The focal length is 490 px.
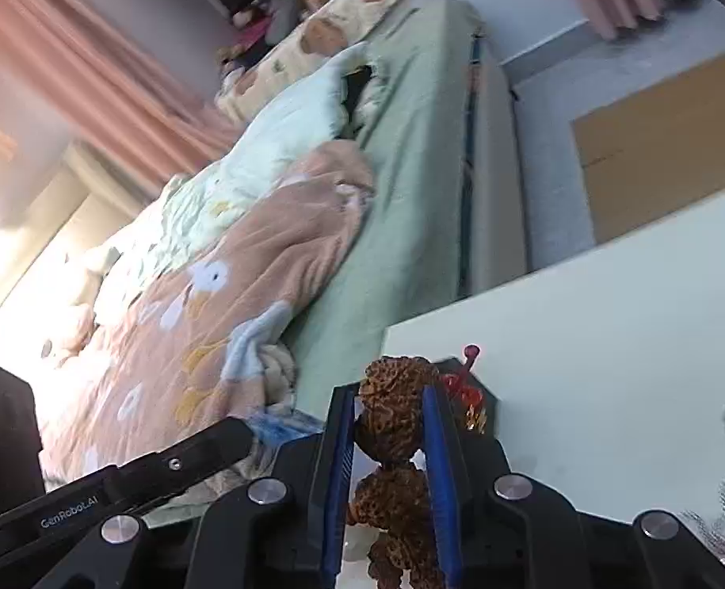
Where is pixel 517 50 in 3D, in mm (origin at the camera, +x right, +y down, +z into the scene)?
(572, -910, 1598)

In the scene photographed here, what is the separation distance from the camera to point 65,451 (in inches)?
36.42

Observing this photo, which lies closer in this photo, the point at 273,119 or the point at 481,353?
the point at 481,353

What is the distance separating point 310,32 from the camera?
171.9 cm

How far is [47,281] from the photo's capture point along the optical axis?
171.7 cm

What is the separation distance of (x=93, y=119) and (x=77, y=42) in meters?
0.471

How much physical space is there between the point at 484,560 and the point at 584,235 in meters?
1.061

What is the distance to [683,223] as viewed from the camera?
0.299 meters

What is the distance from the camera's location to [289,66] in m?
1.842

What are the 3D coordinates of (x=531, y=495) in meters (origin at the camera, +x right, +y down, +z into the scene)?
(0.028, 0.035, 0.075)

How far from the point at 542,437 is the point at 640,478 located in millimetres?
75

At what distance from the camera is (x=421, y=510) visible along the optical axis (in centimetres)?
11.6

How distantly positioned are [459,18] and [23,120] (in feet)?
7.824

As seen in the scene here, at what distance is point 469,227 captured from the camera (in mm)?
801

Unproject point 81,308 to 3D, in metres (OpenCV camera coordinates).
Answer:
(-0.956, 0.058, 1.464)

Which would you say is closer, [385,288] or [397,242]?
[385,288]

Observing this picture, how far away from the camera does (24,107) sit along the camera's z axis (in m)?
2.163

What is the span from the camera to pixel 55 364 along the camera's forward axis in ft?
5.030

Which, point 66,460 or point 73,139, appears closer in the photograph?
point 66,460

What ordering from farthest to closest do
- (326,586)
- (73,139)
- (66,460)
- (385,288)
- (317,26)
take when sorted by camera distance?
(73,139), (317,26), (66,460), (385,288), (326,586)

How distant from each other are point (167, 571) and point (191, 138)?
90.74 inches

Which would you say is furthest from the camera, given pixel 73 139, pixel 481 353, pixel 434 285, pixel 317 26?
pixel 73 139

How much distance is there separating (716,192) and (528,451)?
2.751 feet
